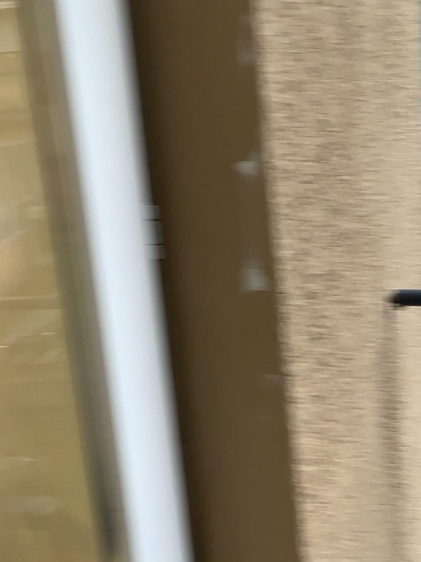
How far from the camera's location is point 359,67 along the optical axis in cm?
144

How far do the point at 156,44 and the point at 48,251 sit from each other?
27cm

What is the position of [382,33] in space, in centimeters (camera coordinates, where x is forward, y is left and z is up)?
(173, -36, 52)

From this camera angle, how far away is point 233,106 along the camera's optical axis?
92cm

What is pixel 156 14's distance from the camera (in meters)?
0.91

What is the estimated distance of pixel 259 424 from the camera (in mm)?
1001

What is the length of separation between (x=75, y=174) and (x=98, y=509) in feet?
1.21

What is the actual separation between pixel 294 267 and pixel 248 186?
0.41ft

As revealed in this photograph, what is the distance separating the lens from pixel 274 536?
3.38ft

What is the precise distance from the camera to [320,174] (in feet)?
3.45

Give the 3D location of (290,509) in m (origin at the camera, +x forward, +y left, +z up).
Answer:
(1.01, -0.10, -0.28)

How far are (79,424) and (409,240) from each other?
1.34 metres

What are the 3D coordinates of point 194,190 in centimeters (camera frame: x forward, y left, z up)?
(94, 2, 10)

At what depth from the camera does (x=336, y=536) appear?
116cm

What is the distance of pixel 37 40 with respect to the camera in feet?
2.63

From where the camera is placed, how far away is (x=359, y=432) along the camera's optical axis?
142 cm

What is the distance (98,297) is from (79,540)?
1.62ft
